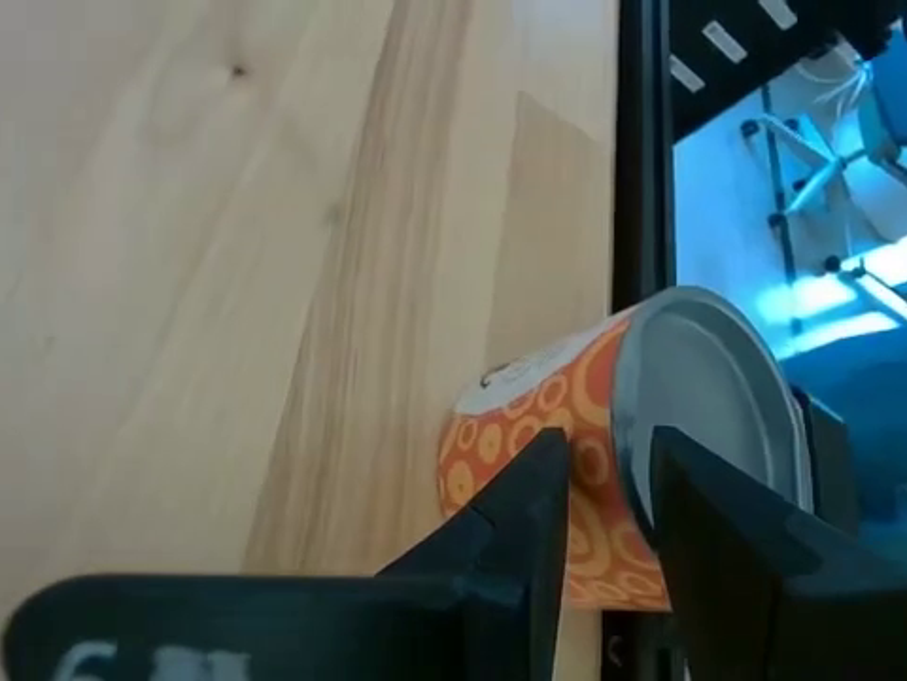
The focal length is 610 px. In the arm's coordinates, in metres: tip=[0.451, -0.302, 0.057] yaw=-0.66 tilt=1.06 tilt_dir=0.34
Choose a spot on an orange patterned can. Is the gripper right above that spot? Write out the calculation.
Orange patterned can: at (594, 511)
Where the gripper would land: (602, 453)
Gap right in the picture ≈ 0.002 m
Gap up in the picture ≈ -0.010 m
Picture right, in the arm's axes = (cos(yaw), sin(yaw)) = (cos(-0.66), sin(-0.66)) = (0.790, -0.613)
Picture up, in the arm's axes = (-sin(yaw), cos(yaw)) = (0.613, 0.790)
Move = gap right * picture right + gap up * picture up = 0.002 * (0.790, -0.613) + (-0.010) * (0.613, 0.790) = (-0.005, -0.009) m
Target = tip + move = (0.451, -0.302) + (-0.005, -0.009) = (0.446, -0.311) m
Length of the move = sqrt((-0.005)^2 + (-0.009)^2) = 0.010 m
Lined up (within 0.02 m)? 0.010 < 0.02, so yes
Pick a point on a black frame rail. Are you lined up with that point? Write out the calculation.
Black frame rail: at (635, 171)
Where the gripper would land: (602, 453)
Gap right in the picture ≈ 0.062 m
Gap up in the picture ≈ 0.128 m
Picture right, in the arm's axes = (cos(yaw), sin(yaw)) = (cos(-0.66), sin(-0.66)) = (0.790, -0.613)
Picture up, in the arm's axes = (-sin(yaw), cos(yaw)) = (0.613, 0.790)
Move = gap right * picture right + gap up * picture up = 0.062 * (0.790, -0.613) + 0.128 * (0.613, 0.790) = (0.127, 0.063) m
Target = tip + move = (0.451, -0.302) + (0.127, 0.063) = (0.578, -0.239) m
Length of the move = sqrt(0.127^2 + 0.063^2) = 0.142 m
Lined up (within 0.02 m)? 0.142 >= 0.02, so no
